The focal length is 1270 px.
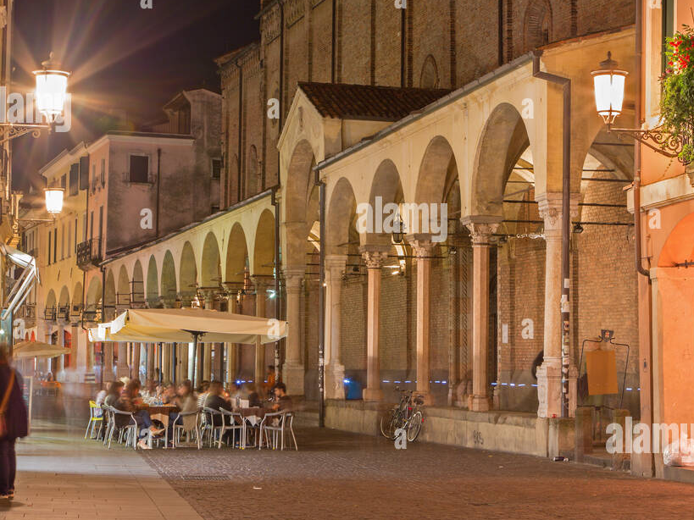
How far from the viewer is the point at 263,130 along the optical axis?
170 ft

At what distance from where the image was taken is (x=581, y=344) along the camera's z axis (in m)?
27.7

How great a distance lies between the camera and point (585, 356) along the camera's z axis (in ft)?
68.5

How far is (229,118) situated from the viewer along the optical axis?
5734cm

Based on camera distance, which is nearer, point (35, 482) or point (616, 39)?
point (35, 482)

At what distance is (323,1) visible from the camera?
4429 cm

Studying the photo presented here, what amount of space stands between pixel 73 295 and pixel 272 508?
60.8 meters

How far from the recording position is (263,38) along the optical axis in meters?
51.6

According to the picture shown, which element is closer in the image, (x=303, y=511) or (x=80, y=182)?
(x=303, y=511)

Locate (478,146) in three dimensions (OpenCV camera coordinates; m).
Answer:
(2.20, -1.90, 21.25)

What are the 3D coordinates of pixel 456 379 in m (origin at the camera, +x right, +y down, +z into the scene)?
(2.83, 3.11, 32.85)

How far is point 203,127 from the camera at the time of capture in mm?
62983

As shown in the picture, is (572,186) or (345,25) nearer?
(572,186)

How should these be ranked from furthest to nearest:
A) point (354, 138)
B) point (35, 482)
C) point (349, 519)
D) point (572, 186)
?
point (354, 138), point (572, 186), point (35, 482), point (349, 519)

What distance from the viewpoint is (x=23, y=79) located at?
125ft

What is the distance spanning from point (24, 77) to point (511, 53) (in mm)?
15357

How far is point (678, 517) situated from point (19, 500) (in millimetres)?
6442

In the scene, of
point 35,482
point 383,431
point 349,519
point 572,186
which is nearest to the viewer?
point 349,519

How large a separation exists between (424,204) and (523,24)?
8746 millimetres

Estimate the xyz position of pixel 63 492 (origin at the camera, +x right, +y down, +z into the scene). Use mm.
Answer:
(-3025, 2482, 13699)

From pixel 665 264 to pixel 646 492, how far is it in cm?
333

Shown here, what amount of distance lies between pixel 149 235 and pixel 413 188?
131ft

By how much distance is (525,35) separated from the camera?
30.7m
